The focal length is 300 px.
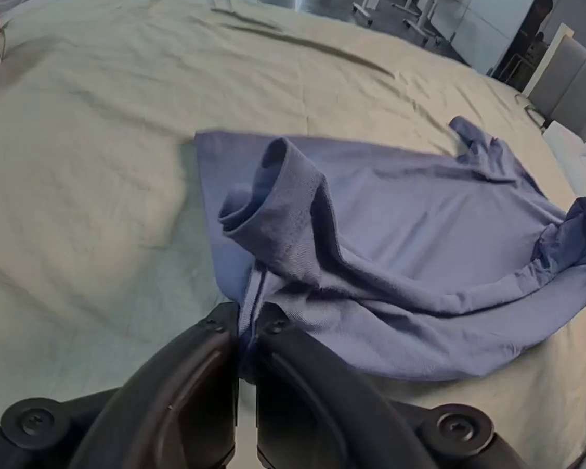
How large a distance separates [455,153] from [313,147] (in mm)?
290

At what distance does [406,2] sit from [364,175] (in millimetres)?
5186

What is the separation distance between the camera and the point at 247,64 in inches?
17.35

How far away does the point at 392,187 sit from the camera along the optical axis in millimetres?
355

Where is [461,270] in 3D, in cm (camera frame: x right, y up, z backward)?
(19.7, -4.9, -31.5)

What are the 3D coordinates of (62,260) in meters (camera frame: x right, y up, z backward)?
(-0.200, -0.032, -0.208)

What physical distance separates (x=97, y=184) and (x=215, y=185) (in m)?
0.126

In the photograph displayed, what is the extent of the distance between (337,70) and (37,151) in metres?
0.528

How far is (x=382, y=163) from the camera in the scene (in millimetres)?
370

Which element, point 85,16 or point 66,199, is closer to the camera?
point 66,199

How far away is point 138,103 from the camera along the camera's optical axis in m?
0.326

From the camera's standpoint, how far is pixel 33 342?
0.549 feet

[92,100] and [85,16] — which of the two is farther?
[85,16]

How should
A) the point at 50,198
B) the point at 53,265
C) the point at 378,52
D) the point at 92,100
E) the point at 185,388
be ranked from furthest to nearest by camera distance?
the point at 378,52
the point at 92,100
the point at 50,198
the point at 53,265
the point at 185,388

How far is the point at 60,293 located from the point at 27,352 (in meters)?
0.060

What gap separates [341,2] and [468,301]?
12.165 ft

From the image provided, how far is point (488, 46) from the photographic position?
2.141 meters

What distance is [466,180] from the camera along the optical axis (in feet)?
1.386

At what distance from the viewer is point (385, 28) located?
2454 mm

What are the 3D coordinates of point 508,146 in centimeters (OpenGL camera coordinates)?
(48.0, 16.4, -52.3)

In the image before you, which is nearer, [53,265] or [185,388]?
[185,388]

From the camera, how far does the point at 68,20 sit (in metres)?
0.413

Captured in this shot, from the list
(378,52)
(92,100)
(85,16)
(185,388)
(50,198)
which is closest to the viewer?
(185,388)
